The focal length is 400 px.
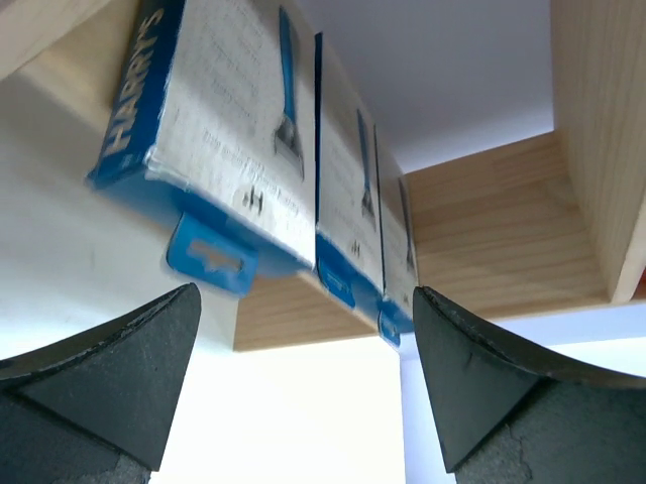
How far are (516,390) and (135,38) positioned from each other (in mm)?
191

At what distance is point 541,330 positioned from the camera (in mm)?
925

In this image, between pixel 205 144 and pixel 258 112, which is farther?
pixel 258 112

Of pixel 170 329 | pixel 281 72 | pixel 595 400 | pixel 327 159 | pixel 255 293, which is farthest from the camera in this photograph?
pixel 255 293

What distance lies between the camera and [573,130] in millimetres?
333

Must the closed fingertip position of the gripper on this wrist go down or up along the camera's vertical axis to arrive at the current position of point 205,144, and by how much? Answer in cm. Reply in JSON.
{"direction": "up", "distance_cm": 5.7}

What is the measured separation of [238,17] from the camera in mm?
202

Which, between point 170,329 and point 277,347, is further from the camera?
point 277,347

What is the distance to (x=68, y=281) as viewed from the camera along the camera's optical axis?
0.343 meters

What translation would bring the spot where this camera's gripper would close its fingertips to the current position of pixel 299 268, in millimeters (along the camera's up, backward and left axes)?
(5, -66, 7)

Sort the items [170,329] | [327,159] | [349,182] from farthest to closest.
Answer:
[349,182] → [327,159] → [170,329]

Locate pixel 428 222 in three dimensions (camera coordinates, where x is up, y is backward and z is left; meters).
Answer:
(0.028, -0.455, -0.123)

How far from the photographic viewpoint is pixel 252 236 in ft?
0.594

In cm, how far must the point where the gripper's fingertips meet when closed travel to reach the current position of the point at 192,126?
7.7

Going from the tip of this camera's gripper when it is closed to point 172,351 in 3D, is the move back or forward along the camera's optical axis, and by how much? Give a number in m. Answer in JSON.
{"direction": "back", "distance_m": 0.027}

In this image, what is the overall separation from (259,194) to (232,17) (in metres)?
0.093

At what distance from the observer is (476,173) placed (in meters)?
0.452

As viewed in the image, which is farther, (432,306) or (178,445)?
(178,445)

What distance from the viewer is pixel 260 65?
21.2cm

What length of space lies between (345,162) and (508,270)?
8.17 inches

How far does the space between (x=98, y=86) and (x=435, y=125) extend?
1.230 ft

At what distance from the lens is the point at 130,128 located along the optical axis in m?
0.140

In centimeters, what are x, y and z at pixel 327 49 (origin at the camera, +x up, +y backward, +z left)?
(15.9, -32.0, -0.5)

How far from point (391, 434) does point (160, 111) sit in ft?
3.194

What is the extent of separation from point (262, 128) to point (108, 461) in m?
0.156

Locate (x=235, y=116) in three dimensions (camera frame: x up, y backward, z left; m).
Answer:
(0.059, -0.180, 0.039)

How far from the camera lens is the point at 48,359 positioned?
7.8cm
